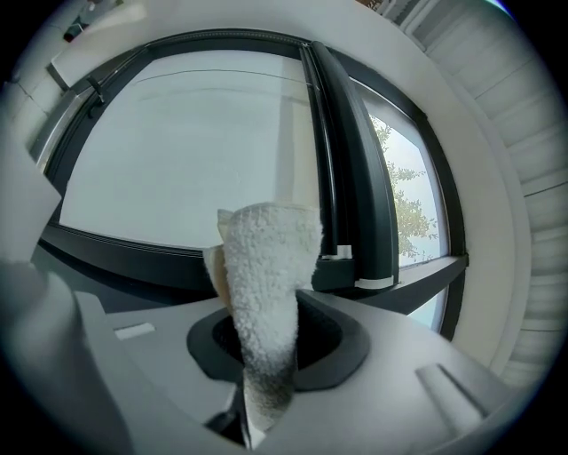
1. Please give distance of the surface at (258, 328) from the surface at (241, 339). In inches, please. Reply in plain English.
About 0.6 inches.
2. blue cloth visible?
no
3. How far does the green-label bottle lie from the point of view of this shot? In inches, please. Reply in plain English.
There isn't a green-label bottle in this view.
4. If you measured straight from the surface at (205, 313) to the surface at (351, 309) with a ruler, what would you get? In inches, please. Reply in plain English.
The distance is about 3.4 inches.
